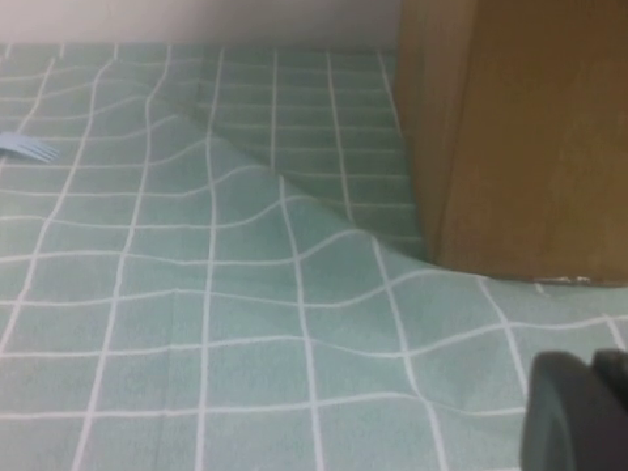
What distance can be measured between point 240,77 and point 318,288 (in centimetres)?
32.8

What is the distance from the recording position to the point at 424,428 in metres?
0.326

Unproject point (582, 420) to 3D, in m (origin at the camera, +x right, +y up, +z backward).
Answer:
(0.030, -0.021, -0.090)

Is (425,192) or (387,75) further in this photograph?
(387,75)

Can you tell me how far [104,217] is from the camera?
46.9 centimetres

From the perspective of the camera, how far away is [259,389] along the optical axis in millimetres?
343

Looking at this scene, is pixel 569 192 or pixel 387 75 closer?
pixel 569 192

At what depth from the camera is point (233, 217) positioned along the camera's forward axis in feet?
1.538

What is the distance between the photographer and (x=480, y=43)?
35.5 centimetres

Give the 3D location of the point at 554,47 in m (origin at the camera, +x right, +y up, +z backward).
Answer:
(0.104, 0.082, -0.353)

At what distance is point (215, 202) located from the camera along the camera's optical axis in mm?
484

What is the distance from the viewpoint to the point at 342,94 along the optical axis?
65.8 cm

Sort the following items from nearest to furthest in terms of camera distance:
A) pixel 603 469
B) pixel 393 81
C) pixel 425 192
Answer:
pixel 603 469, pixel 425 192, pixel 393 81

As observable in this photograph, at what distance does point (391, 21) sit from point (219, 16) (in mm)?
159

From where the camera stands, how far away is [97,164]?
529 mm

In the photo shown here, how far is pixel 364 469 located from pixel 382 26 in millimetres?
524

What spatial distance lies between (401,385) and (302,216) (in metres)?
0.140
